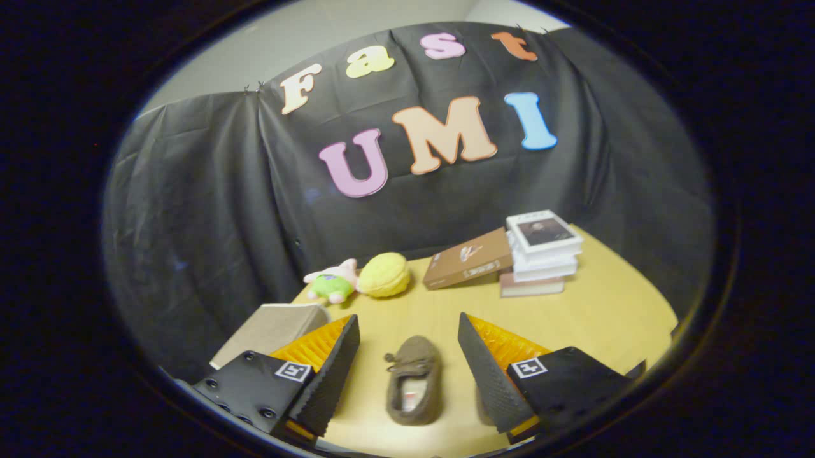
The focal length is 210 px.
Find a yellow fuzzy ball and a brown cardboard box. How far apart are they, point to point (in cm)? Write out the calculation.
Yellow fuzzy ball: at (383, 282), depth ≈ 58.1 cm
Brown cardboard box: at (479, 256), depth ≈ 57.2 cm
Gap across the image ≈ 28.7 cm
Depth gap = 58.1 - 57.2 = 0.9 cm
Straight-line distance = √(gap across the image² + depth gap²) = √(28.7² + 0.9²) = 28.7 cm
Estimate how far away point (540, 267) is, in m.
0.441
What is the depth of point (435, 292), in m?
0.594
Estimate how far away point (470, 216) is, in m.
0.860
